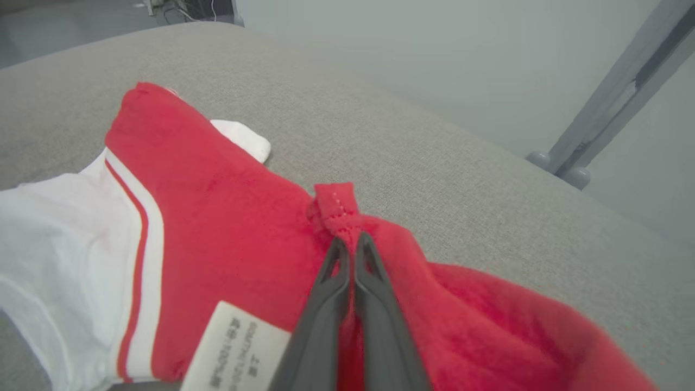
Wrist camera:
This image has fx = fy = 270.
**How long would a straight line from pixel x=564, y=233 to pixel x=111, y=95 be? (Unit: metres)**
~0.43 m

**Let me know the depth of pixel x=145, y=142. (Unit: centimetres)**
~16 cm

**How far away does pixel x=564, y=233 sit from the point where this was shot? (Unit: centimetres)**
~20 cm

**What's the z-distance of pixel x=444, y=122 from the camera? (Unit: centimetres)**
~30 cm

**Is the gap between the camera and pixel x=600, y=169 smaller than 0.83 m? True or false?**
true

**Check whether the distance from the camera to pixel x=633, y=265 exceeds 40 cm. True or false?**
false

